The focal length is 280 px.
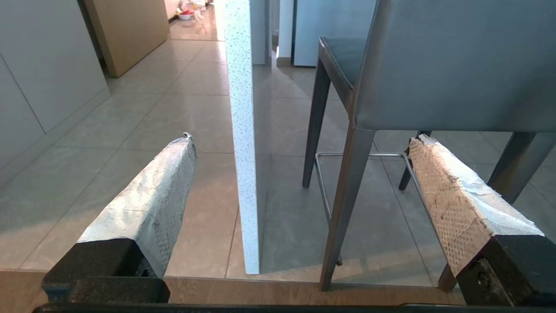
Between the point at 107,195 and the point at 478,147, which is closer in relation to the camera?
the point at 107,195

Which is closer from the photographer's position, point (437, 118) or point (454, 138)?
point (437, 118)

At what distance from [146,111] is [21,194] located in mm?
699

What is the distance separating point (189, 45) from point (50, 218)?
202.5 cm

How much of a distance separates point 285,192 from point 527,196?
3.168ft

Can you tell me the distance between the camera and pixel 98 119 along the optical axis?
1.47 meters

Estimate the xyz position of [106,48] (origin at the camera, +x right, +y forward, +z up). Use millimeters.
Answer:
(-1114, 1785, 726)

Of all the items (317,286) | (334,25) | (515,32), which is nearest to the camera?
(515,32)

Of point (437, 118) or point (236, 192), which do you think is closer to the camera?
point (437, 118)

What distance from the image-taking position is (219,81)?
1.91m

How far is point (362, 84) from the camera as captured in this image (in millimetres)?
429

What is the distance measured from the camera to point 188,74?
2007 millimetres

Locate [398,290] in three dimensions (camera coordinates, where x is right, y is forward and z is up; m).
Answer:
(0.337, 0.790, -0.367)

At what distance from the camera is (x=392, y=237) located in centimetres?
93.2

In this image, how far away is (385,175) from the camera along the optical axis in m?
1.19

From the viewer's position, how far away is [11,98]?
3.539 feet

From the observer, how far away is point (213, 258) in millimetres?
852

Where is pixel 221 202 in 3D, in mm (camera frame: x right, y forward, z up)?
(-212, 1033, -153)

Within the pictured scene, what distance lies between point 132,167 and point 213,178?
1.165ft

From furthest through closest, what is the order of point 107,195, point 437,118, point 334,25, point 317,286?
point 334,25, point 107,195, point 317,286, point 437,118

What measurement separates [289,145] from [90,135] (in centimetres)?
96.7

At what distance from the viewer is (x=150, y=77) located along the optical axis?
193.9 centimetres

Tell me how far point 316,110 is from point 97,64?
1372mm
